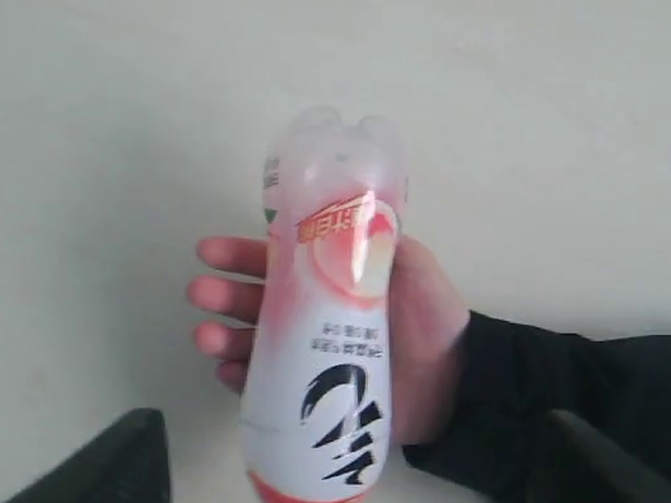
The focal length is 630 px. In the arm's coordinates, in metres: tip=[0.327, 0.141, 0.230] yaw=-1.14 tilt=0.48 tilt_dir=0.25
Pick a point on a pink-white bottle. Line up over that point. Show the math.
Pink-white bottle: at (316, 406)
Going straight down, the gripper lands at: (302, 388)
Error right in the picture ≈ -0.003 m
Error up in the picture ≈ 0.005 m (as if seen from straight overhead; perspective puts the point's pixel below the landing spot)
Picture right, in the arm's axes = (cos(yaw), sin(yaw)) = (cos(-1.14), sin(-1.14)) = (0.418, -0.909)
Picture up, in the arm's axes = (-sin(yaw), cos(yaw)) = (0.909, 0.418)
Move = error right × picture right + error up × picture up = -0.003 × (0.418, -0.909) + 0.005 × (0.909, 0.418) = (0.003, 0.005) m
New position = tip + move = (0.327, 0.141) + (0.003, 0.005) = (0.330, 0.146) m
Length of the move = √(0.003² + 0.005²) = 0.006 m
Already lined up (within 0.02 m)? 0.006 < 0.02, so yes
